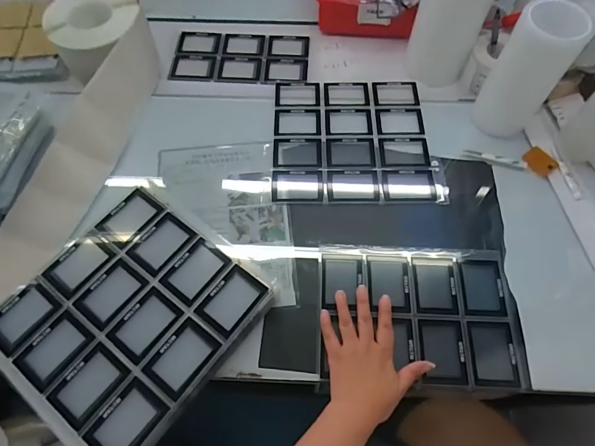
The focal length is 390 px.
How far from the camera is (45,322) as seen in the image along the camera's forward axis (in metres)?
0.52

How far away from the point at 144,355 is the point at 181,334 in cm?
5.0

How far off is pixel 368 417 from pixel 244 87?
609mm

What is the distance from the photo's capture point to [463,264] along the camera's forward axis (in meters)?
0.59

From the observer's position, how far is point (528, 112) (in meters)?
0.67

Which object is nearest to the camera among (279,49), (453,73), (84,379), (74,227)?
(84,379)

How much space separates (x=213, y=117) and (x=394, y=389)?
548 millimetres

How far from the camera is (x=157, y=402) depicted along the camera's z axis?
0.48 meters

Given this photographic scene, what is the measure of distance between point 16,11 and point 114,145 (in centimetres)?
41.0

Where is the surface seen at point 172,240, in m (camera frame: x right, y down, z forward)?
(-0.178, 0.025, 0.565)

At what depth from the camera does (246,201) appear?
2.149 feet

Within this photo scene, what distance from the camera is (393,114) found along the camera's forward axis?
730 mm

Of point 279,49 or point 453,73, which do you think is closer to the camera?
point 453,73

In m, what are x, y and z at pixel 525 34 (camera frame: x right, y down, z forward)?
(0.335, -0.277, 0.579)

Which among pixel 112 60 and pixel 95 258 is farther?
pixel 112 60

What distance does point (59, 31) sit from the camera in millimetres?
699

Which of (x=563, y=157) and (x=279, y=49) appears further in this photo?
(x=279, y=49)

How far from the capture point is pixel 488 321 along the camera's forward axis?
557mm

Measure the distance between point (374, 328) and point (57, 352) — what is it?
415 millimetres

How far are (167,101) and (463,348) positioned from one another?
25.76 inches

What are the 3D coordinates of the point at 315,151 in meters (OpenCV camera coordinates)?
(0.031, -0.126, 0.692)

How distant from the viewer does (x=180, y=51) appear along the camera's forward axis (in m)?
0.80

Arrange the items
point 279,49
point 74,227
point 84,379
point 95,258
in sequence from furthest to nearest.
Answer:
point 279,49
point 74,227
point 95,258
point 84,379
